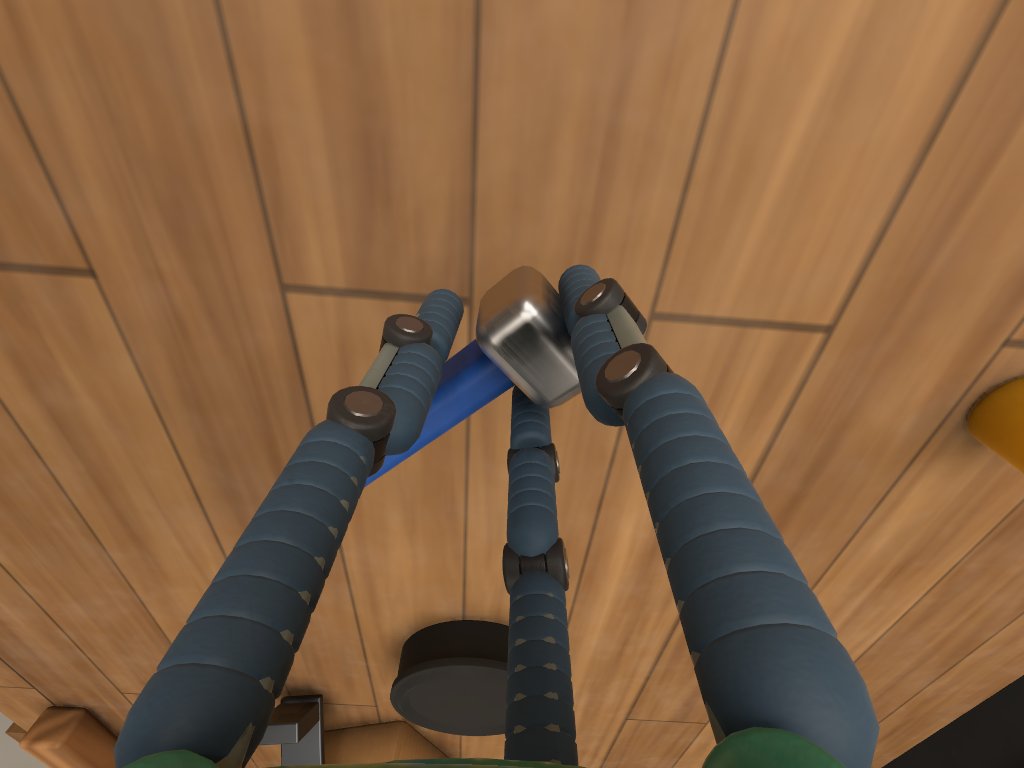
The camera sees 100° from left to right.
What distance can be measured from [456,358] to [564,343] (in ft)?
0.171

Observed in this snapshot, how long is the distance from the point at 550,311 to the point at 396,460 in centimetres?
9.4

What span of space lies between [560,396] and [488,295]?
44 millimetres

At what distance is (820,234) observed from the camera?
256mm

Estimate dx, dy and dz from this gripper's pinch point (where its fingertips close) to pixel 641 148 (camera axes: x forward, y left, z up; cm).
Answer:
(6.7, -6.8, 11.2)

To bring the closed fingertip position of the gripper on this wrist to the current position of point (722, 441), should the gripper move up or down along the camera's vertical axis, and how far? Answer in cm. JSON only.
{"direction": "down", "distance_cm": 2.4}

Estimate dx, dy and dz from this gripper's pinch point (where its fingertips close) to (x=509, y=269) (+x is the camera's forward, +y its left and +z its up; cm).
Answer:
(10.4, 0.3, 5.7)

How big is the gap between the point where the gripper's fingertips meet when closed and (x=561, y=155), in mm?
132

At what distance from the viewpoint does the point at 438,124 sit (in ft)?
0.750

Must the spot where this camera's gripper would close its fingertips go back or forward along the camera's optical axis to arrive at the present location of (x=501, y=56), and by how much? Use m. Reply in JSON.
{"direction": "forward", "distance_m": 0.046}

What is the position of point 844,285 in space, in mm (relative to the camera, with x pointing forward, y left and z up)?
(272, -209, 62)

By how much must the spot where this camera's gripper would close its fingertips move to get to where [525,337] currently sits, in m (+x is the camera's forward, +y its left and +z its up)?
(-0.029, -0.002, 0.000)

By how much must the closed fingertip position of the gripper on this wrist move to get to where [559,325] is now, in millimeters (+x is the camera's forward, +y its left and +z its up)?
(-27, -13, 4)

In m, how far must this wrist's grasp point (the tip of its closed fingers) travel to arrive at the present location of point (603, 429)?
0.193

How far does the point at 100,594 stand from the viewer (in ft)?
1.569

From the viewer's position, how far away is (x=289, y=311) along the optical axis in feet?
0.947

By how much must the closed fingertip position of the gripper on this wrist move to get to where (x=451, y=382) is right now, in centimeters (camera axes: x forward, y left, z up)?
(-0.3, 2.5, -1.4)

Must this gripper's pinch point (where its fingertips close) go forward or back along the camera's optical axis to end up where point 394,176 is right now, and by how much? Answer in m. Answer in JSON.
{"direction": "forward", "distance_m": 0.076}

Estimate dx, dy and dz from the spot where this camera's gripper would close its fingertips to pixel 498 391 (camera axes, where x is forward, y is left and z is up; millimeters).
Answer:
(-4, 7, -17)

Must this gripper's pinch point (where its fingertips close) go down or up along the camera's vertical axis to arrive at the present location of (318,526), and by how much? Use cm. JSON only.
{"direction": "down", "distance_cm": 3.9}
